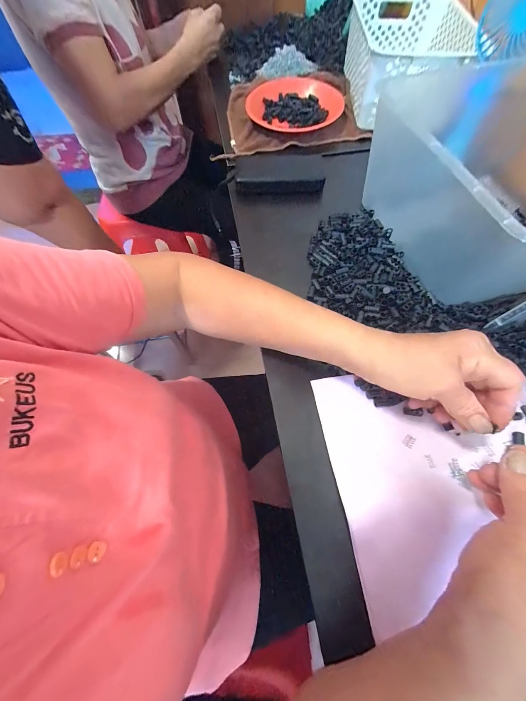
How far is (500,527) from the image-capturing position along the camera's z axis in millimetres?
155

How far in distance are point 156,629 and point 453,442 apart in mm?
315

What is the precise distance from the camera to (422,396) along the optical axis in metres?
0.212

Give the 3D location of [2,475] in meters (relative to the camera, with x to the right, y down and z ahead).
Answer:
(-0.143, 0.069, 0.135)

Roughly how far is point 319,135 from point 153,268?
1.602 ft

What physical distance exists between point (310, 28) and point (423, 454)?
111.2 cm

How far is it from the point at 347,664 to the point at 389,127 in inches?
22.93

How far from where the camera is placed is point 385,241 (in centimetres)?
39.2

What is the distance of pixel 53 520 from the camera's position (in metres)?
0.148

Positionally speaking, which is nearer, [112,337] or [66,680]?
[66,680]

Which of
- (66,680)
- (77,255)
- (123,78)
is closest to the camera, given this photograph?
(66,680)

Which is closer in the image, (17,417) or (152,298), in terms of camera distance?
(17,417)

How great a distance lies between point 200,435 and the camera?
1.032 ft

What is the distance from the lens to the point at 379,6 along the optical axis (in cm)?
60.4

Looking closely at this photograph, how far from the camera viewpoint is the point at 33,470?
147 mm

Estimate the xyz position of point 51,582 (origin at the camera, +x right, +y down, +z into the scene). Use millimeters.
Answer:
(-122, 135, 140)

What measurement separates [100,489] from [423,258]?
0.485 metres

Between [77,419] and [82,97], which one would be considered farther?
[82,97]

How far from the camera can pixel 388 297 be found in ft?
1.113

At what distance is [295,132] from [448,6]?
457 mm

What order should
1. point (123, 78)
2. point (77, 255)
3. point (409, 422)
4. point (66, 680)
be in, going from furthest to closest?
point (123, 78) > point (409, 422) > point (77, 255) > point (66, 680)

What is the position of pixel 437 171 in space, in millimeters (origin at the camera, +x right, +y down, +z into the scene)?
(264, -269, 402)

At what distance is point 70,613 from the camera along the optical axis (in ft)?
0.466
